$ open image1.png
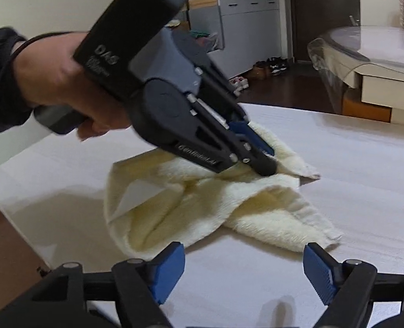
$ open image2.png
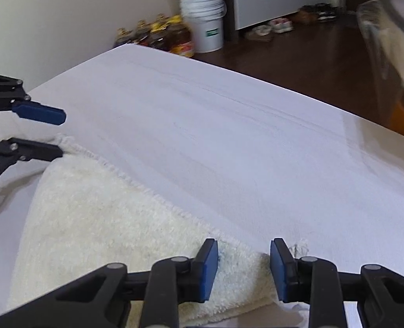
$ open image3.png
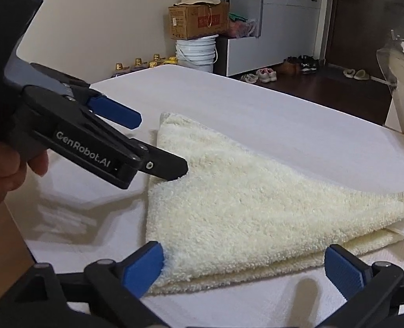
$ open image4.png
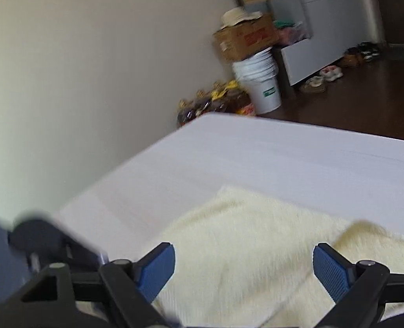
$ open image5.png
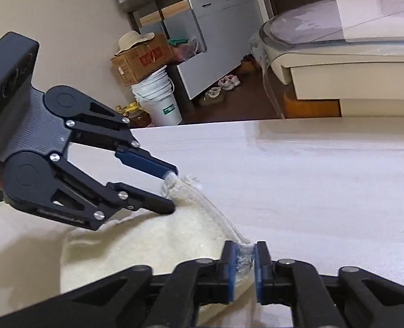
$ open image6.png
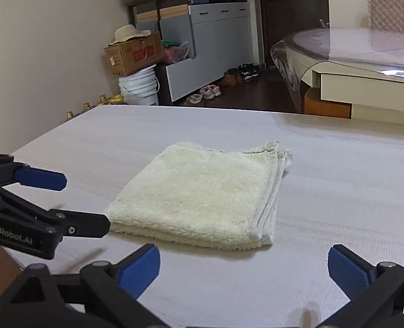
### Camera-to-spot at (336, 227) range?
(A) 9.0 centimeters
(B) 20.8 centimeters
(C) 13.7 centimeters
(B)

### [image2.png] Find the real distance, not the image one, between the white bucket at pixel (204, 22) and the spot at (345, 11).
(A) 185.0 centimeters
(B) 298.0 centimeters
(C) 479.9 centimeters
(A)

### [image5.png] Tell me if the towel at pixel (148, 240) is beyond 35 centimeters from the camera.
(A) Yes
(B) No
(B)

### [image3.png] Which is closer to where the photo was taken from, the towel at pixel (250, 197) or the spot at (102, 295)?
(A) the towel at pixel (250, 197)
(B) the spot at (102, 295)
(B)

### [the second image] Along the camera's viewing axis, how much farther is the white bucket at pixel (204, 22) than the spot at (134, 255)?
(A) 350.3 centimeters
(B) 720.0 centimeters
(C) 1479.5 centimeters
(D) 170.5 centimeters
(D)

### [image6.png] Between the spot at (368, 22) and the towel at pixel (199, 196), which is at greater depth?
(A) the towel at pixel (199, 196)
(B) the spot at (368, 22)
(B)

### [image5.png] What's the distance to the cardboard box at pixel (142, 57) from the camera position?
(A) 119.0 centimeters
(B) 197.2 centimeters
(B)

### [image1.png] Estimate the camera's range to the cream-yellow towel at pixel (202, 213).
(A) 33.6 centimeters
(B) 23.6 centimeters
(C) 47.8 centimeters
(B)

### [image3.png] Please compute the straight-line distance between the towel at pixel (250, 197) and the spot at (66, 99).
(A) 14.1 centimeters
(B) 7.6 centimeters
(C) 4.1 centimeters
(A)

